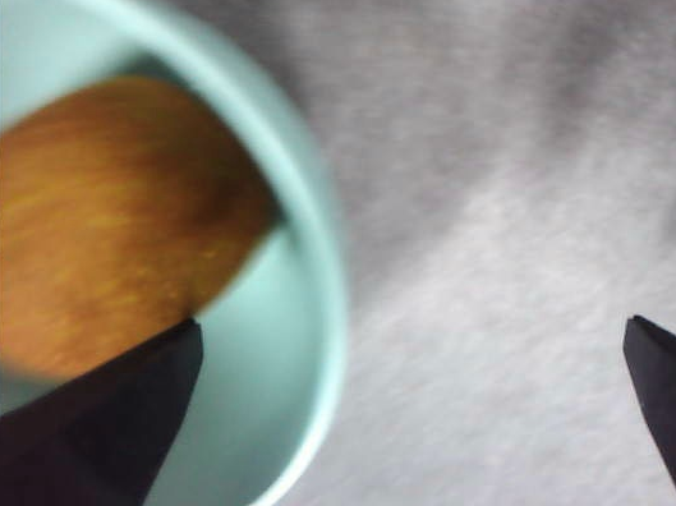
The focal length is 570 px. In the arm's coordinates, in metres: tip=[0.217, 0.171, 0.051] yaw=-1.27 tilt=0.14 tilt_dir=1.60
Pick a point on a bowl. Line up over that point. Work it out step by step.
Bowl: pixel (74, 30)
Going straight down, the gripper lands at: (432, 268)
Gap right in the picture ≈ -0.087 m
Gap up in the picture ≈ 0.060 m
Picture right, in the arm's axes = (cos(yaw), sin(yaw)) = (cos(-1.27), sin(-1.27)) = (0.296, -0.955)
Picture up, in the arm's axes = (-sin(yaw), cos(yaw)) = (0.955, 0.296)
Move = gap right * picture right + gap up * picture up = -0.087 * (0.296, -0.955) + 0.060 * (0.955, 0.296) = (0.032, 0.101) m
Goal = tip + move = (0.217, 0.171) + (0.032, 0.101) = (0.249, 0.272) m
Length of the move = sqrt(0.032^2 + 0.101^2) = 0.106 m
Lined up already (within 0.02 m)? 0.106 >= 0.02, so no
